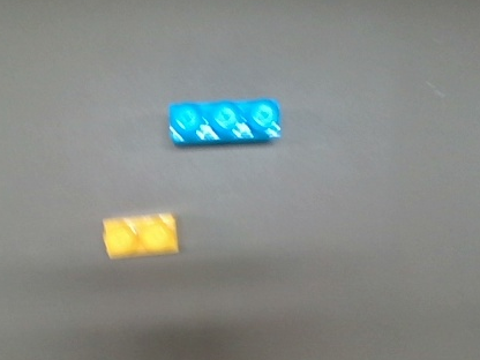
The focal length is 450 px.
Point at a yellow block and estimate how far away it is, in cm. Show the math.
Location: (141, 237)
Opposite edges: (103, 239), (176, 232)
Size in pixels = sqrt((176 - 103)^2 + (239 - 232)^2) = 73 px
Real size ≈ 6.6 cm
Depth = focal length * real size / size in pixels = 450 * 6.6 / 73 = 40.7 cm
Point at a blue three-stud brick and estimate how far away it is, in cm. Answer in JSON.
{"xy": [224, 121], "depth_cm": 37.8}
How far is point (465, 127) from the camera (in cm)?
42.3
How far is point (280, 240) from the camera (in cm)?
43.7
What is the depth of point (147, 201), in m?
0.43
